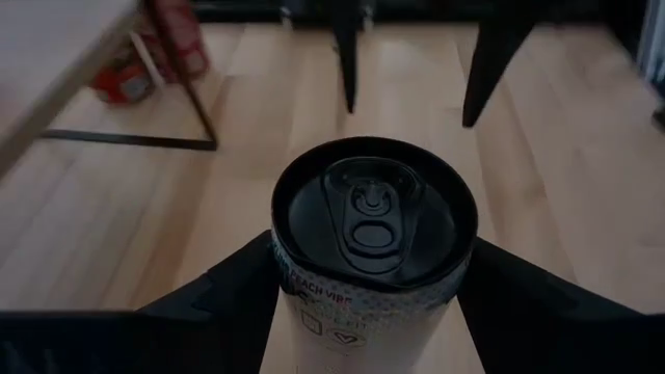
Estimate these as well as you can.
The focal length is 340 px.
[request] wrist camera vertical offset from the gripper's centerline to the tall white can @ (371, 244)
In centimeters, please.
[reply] Up by 1.5 cm.
